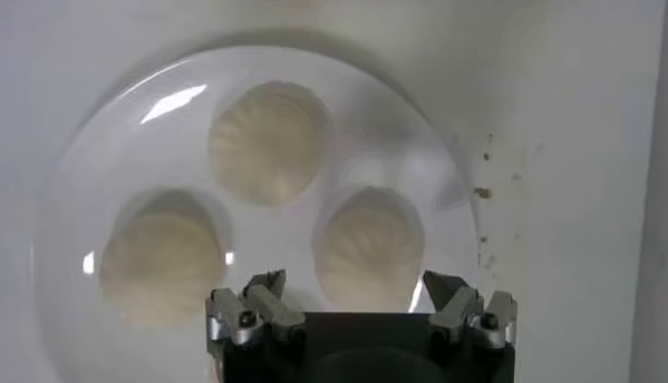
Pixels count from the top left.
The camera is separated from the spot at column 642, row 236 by 0.318 m.
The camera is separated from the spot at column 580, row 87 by 0.308 m.
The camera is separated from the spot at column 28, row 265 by 0.274 m.
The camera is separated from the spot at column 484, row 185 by 0.306 m.
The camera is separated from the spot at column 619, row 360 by 0.322 m.
